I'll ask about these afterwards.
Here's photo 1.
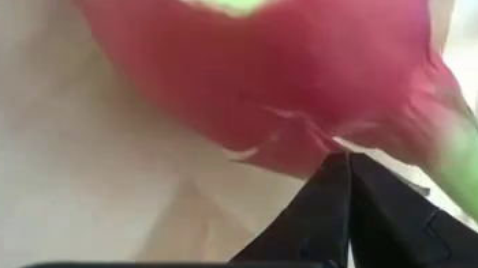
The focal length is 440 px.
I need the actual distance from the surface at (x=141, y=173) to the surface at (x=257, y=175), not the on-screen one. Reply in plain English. Straight-line distance, the surface at (x=141, y=173) to the surface at (x=257, y=175): 4.0 centimetres.
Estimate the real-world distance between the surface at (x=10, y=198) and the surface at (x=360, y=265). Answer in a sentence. Between the surface at (x=10, y=198) and the surface at (x=360, y=265), the distance is 8.3 centimetres.
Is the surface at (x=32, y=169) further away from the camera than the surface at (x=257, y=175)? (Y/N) N
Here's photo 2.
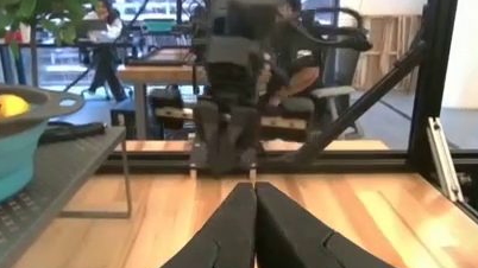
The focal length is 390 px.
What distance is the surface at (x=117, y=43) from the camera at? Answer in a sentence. The surface at (x=117, y=43) sits 387.4 centimetres from the camera.
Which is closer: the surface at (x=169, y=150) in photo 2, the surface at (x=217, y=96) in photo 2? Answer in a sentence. Between the surface at (x=169, y=150) in photo 2 and the surface at (x=217, y=96) in photo 2, the one closer to the camera is the surface at (x=217, y=96) in photo 2.
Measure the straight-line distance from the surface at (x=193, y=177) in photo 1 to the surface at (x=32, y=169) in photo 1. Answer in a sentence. The surface at (x=193, y=177) in photo 1 and the surface at (x=32, y=169) in photo 1 sit about 4.3 centimetres from each other.
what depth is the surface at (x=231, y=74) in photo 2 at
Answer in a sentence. The camera depth at the surface at (x=231, y=74) in photo 2 is 40.6 centimetres.
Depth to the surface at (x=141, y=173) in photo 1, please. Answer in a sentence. The estimated depth of the surface at (x=141, y=173) in photo 1 from the camera is 13.3 centimetres.
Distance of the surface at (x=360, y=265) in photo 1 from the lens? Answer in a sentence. Relative to the camera, the surface at (x=360, y=265) in photo 1 sits at a depth of 8.8 centimetres.
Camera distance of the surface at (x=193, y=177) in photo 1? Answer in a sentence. As far as I can tell, the surface at (x=193, y=177) in photo 1 is 14.1 centimetres from the camera.
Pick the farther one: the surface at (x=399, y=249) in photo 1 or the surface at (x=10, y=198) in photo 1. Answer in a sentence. Depth comparison of the surface at (x=399, y=249) in photo 1 and the surface at (x=10, y=198) in photo 1: the farther is the surface at (x=10, y=198) in photo 1.
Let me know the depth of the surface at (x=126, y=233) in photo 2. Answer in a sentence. The surface at (x=126, y=233) in photo 2 sits 52.2 centimetres from the camera.
